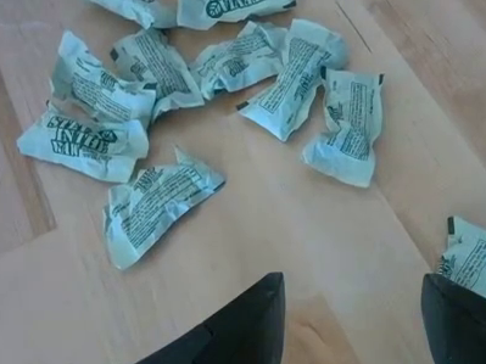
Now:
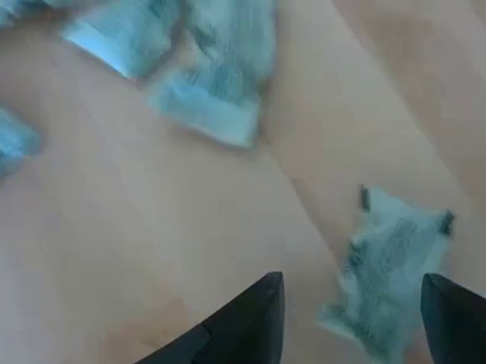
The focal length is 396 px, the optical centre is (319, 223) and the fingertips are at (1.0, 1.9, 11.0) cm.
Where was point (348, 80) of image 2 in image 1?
[436, 140]
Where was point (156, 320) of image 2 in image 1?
[309, 309]
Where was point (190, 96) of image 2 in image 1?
[328, 153]
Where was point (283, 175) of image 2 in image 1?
[391, 209]
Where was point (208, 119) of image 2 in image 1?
[340, 169]
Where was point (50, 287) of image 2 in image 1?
[233, 282]
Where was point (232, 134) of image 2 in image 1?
[356, 180]
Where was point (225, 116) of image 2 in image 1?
[352, 167]
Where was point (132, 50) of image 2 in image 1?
[284, 121]
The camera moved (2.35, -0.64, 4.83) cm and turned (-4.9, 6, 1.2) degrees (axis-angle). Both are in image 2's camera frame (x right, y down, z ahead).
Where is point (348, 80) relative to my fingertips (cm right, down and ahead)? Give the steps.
In image 1: (436, 140)
Lens distortion: small
Without the rotation = (436, 140) rotated by (4.9, -6, -1.2) degrees = (392, 104)
Parallax in x = 392 - 348 = 44 px
Pixels from centre = 392 - 319 = 73 px
Depth = (focal length * move right - pixels from centre * move ahead) / parallax = (396 * 2.35 - 73 * 4.83) / 44 = (930.6 - 352.59) / 44 = 578.01 / 44 = 13.1 cm
Right of the camera = (x - centre x) * depth / focal length = (348 - 319) * 13.1 / 396 = 1.0 cm
Down from the camera = (y - centre y) * depth / focal length = (80 - 223) * 13.1 / 396 = -4.7 cm
From the fingertips = (right, down, depth) - fingertips = (1.0, -4.7, 13.1) - (1.0, 1.9, 11.0) = (0.0, -6.6, 2.1) cm
Would closing now pinch that exact spot? no
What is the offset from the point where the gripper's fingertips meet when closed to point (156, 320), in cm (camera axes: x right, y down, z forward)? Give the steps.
In image 1: (309, 309)
Lens distortion: small
Without the rotation = (309, 309) rotated by (4.9, -6, -1.2) degrees = (269, 275)
Parallax in x = 269 - 156 = 113 px
Pixels from centre = 269 - 319 = -50 px
Depth = (focal length * move right - pixels from centre * move ahead) / parallax = (396 * 2.35 - (-50) * 4.83) / 113 = (930.6 - (-241.5)) / 113 = 1172.1 / 113 = 10.4 cm
Right of the camera = (x - centre x) * depth / focal length = (156 - 319) * 10.4 / 396 = -4.3 cm
Down from the camera = (y - centre y) * depth / focal length = (320 - 223) * 10.4 / 396 = 2.5 cm
From the fingertips = (right, down, depth) - fingertips = (-4.3, 2.5, 10.4) - (1.0, 1.9, 11.0) = (-5.3, 0.6, -0.6) cm
Would closing now pinch that exact spot? no
